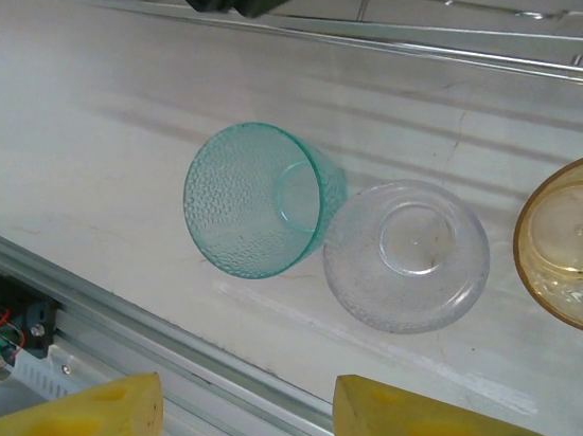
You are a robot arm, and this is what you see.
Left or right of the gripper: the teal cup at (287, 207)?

Right, judging by the image.

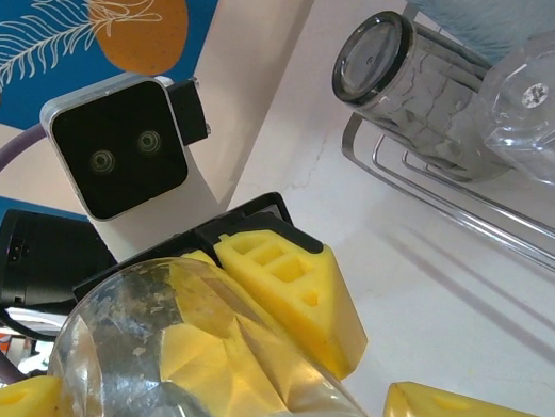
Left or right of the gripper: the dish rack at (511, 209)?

Right, judging by the image.

